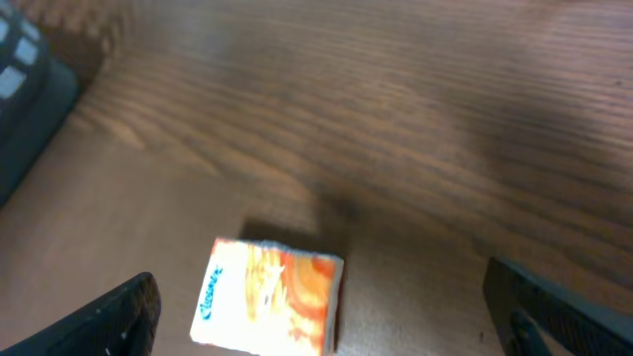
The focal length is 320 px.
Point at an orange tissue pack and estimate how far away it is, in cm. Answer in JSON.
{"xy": [264, 315], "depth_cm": 15.8}
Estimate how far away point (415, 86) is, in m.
0.218
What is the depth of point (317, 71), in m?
0.241
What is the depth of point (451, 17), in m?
0.232
